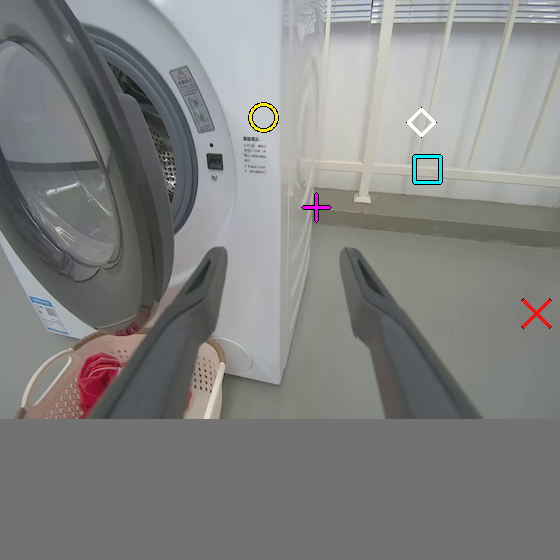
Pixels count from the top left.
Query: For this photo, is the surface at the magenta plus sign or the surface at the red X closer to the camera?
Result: The surface at the red X
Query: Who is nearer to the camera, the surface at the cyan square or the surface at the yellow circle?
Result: The surface at the yellow circle
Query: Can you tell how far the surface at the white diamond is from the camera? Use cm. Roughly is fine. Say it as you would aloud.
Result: One hundred ten centimetres
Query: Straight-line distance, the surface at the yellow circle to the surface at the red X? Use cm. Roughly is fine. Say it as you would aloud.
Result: Eighty-seven centimetres
